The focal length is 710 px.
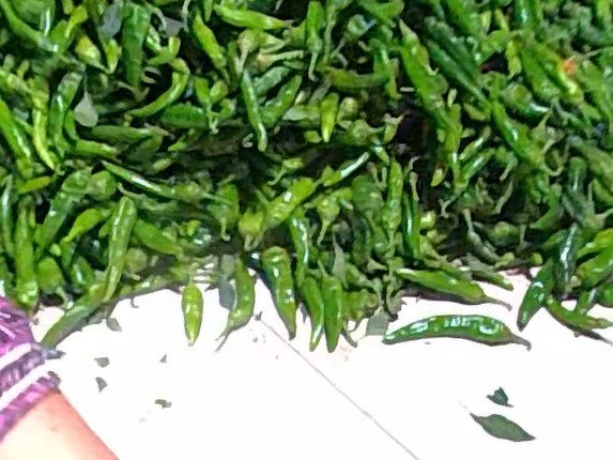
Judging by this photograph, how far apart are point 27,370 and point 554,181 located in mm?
782

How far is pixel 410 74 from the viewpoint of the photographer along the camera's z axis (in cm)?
86.4

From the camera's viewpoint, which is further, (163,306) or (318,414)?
(163,306)

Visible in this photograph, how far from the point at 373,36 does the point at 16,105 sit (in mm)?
456

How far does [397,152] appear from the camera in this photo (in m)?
0.898

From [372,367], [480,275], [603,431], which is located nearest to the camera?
[603,431]

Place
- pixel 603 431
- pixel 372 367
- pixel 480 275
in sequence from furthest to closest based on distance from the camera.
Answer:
1. pixel 480 275
2. pixel 372 367
3. pixel 603 431

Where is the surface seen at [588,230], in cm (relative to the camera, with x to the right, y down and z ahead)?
(35.9, 0.1, 89.3)

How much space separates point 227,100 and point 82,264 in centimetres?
28.3

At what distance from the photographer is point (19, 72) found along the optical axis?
0.870m

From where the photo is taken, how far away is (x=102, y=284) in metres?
0.915

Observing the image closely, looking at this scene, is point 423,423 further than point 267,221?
No

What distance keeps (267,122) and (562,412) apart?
1.593 feet

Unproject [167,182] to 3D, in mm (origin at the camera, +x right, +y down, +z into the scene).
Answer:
(-185, -63, 940)

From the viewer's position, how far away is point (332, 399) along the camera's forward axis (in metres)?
0.804

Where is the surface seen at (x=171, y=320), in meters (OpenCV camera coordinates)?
(-0.169, 0.113, 0.887)

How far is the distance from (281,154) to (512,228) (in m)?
0.320

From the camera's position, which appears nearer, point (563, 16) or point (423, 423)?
point (423, 423)

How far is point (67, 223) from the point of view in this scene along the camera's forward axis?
35.97 inches

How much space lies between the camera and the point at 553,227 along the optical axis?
2.947ft

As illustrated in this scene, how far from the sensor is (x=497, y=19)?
3.156 feet

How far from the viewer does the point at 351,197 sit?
2.910 feet

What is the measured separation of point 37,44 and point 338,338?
506mm
